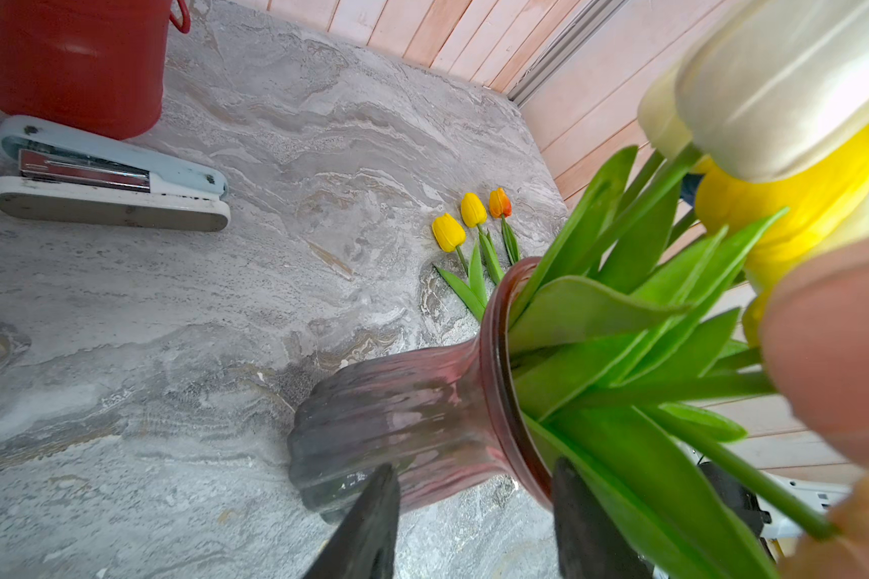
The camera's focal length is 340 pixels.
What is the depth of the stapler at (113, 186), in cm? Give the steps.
True span ≈ 5.0 cm
Endpoints: (110, 224), (117, 141)
Span in pixels = √((117 − 110)² + (224 − 141)²) = 83 px
Depth = focal length × true span / span in pixels = 340 × 5.0 / 83 = 20.5 cm
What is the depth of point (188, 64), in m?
0.294
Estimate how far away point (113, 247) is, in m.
0.217
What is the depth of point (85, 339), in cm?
19.4
